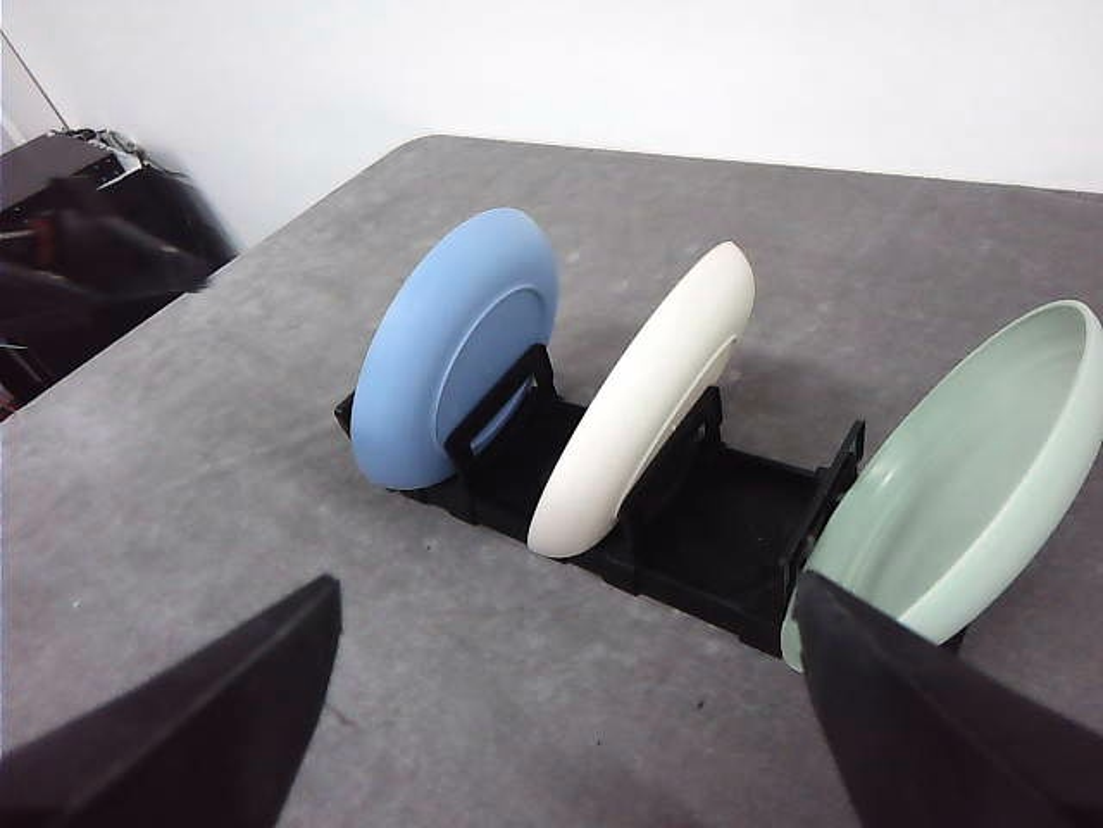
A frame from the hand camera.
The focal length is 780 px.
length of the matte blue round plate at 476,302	18.2 cm.
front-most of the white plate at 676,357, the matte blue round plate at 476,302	The white plate.
